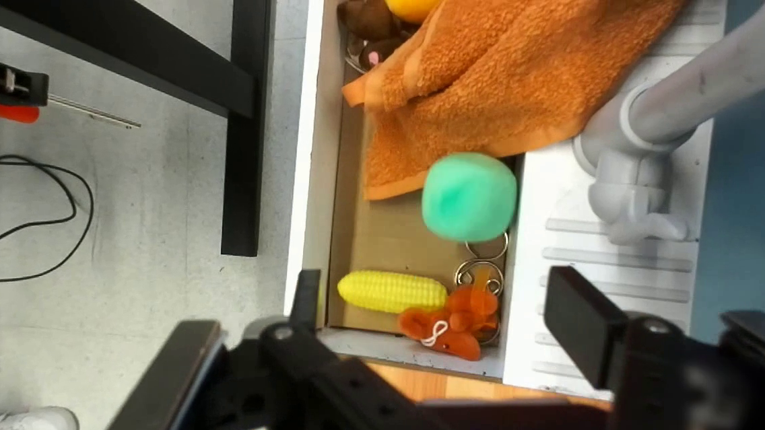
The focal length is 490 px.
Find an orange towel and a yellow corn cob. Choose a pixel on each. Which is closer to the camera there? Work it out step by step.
Orange towel: at (495, 85), depth ~ 26.4 cm
Yellow corn cob: at (376, 290), depth ~ 38.4 cm
Compare the depths: 26.4 < 38.4
Answer: orange towel
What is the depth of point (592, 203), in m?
0.27
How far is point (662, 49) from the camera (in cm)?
27.3
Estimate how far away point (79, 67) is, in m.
1.13
